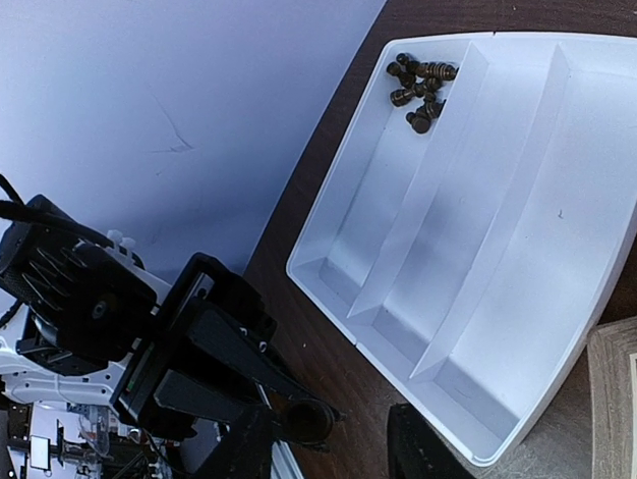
Looking through the camera, point x=297, y=45 is about 46.3 cm away.
In the depth comparison of point x=498, y=154 and point x=617, y=248, the closer one is point x=617, y=248.
In this photo, of point x=414, y=472 and point x=523, y=394, the more distant one is point x=523, y=394.
Point x=126, y=220 appears at a camera distance of 48.4 cm.
The camera sees point x=192, y=78 at a depth of 42.8 cm.
A string stretched from point x=523, y=394 to point x=498, y=154 would measure 17.3 cm.
